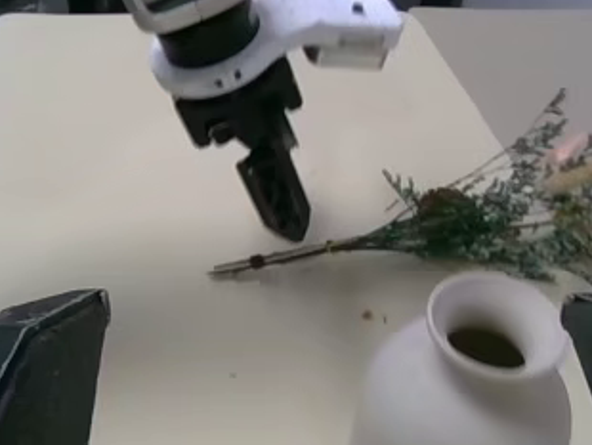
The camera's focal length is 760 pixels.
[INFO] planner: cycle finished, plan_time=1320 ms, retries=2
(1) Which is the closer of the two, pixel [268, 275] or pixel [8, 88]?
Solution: Should be pixel [268, 275].
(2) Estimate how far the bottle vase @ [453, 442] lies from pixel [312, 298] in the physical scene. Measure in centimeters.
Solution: Best guess: 20.3 cm.
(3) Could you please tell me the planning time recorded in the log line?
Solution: 1320 ms
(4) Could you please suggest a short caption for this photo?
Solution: Robot gripper reaching for dried flowers beside a vase
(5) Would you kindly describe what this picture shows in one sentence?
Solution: A black and white robot gripper hovers over the stems of a dried flower bunch lying on a pale table, with a white vase in the foreground.
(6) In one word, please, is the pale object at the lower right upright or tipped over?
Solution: Upright
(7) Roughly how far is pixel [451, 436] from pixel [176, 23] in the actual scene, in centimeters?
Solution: Approximately 21.5 cm.
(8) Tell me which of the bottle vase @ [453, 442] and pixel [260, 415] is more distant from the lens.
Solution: Pixel [260, 415] is further.
